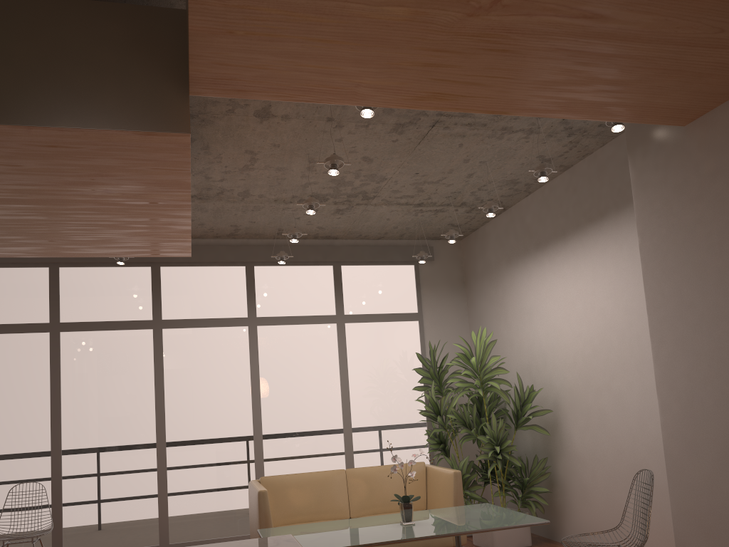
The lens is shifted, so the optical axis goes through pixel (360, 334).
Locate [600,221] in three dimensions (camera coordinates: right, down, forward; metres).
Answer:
(2.00, -0.94, 5.23)

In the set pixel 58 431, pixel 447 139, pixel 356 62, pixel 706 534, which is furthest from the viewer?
pixel 58 431

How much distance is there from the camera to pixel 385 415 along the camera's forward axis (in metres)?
7.34

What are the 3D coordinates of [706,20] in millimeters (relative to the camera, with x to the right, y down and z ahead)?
(1336, -1210, 2420)

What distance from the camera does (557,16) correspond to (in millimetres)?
2329

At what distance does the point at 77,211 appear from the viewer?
3576mm

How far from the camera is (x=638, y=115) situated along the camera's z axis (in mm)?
3219

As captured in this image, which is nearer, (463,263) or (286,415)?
(286,415)

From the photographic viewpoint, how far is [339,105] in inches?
164

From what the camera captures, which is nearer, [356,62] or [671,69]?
[356,62]

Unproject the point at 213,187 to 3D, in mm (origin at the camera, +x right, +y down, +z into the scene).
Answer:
(-1284, -1286, 5505)

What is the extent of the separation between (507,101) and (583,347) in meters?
3.09

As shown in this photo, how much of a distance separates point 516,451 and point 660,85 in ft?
14.8

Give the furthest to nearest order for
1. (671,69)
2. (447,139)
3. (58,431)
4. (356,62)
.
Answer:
(58,431) > (447,139) > (671,69) > (356,62)

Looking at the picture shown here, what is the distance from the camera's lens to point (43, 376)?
6.45 m

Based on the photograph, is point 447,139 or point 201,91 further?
point 447,139

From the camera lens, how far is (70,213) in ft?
11.8

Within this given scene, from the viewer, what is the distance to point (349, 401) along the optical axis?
7239 millimetres

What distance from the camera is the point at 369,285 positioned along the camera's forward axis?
7.49 m

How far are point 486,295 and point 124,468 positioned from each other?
439 centimetres

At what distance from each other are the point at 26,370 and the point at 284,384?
2.65 m

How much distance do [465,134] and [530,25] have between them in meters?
2.41

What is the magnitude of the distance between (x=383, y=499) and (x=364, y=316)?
2.33m
